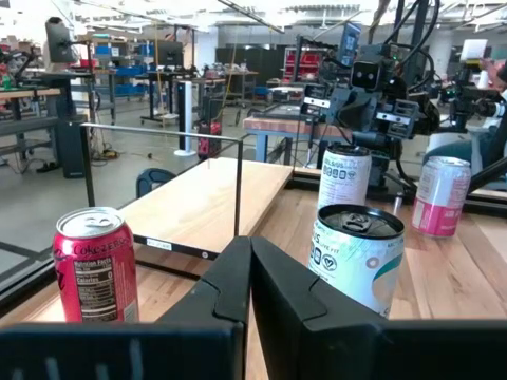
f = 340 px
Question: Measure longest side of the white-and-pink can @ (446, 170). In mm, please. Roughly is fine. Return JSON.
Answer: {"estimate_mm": 128}

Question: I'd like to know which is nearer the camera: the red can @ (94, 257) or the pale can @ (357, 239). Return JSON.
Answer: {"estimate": "pale can"}

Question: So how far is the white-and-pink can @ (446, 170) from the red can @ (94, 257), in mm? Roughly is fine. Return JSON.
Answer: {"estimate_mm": 516}

